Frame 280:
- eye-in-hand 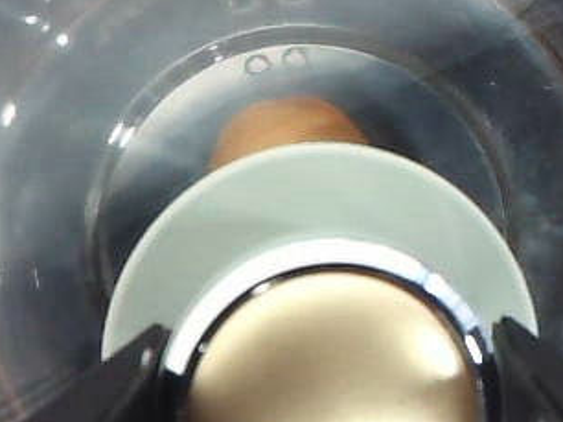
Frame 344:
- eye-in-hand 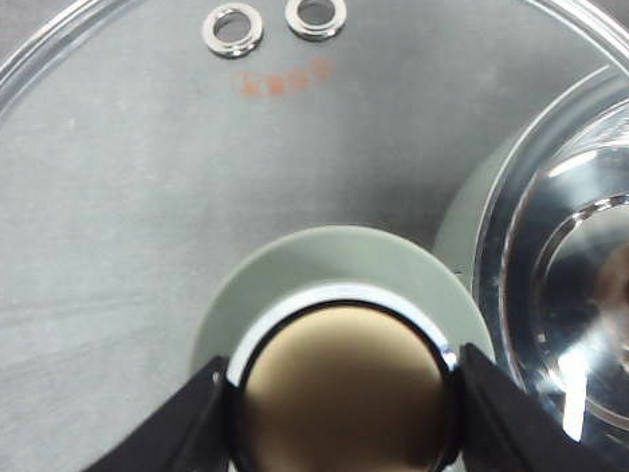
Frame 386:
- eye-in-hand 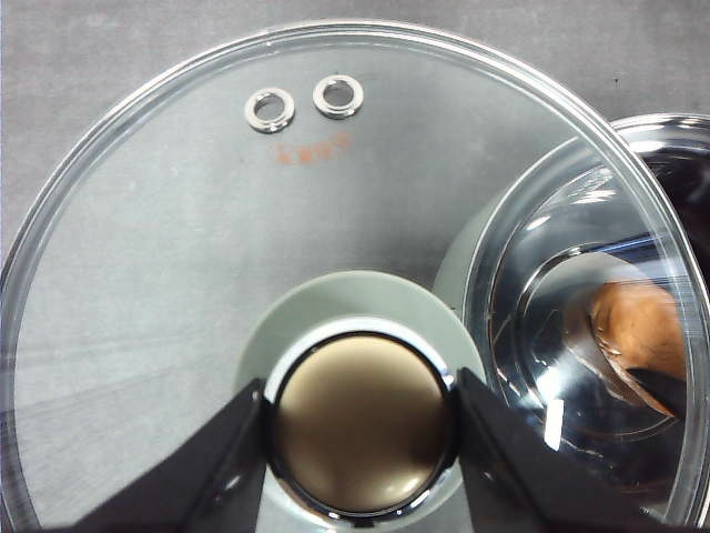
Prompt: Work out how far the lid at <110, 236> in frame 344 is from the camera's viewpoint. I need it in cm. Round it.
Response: 39

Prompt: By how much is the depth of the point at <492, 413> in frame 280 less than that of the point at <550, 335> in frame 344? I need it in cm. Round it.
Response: 24

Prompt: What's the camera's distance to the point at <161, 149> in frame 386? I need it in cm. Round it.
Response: 40

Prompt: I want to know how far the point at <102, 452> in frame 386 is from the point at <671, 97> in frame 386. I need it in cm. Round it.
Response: 54

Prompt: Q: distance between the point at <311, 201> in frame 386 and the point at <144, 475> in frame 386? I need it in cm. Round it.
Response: 35

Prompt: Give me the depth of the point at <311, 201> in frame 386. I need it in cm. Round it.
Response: 41

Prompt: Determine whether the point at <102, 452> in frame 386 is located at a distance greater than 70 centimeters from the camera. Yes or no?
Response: no

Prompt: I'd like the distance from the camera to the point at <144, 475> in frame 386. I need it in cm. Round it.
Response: 7

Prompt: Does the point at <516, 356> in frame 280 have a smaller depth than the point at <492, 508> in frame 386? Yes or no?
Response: no

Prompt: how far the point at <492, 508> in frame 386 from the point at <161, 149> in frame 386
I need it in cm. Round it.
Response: 39

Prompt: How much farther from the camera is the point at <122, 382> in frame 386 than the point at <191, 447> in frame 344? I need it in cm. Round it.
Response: 31

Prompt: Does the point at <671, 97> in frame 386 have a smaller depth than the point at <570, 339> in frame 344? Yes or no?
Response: no

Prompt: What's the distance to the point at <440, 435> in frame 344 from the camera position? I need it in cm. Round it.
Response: 9

